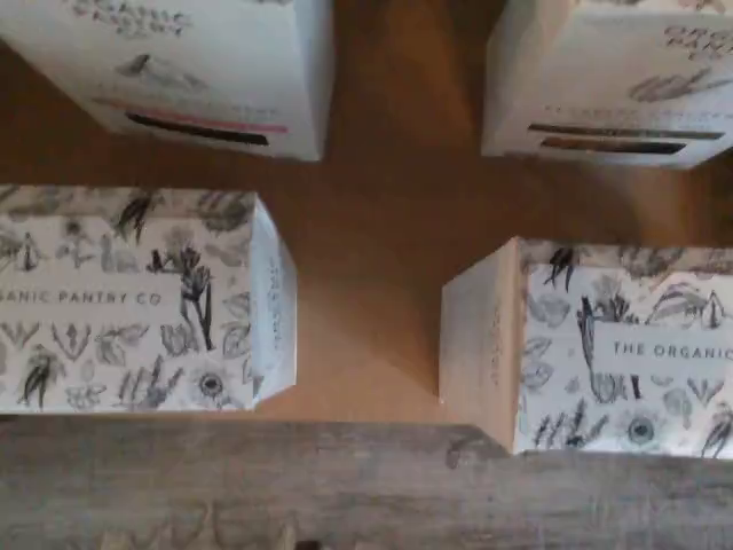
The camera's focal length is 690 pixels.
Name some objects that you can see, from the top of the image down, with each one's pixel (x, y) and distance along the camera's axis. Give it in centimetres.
- white patterned box: [250, 76]; 27.4 cm
- white patterned box: [619, 81]; 28.4 cm
- white patterned box: [112, 299]; 19.6 cm
- white patterned box: [545, 345]; 19.9 cm

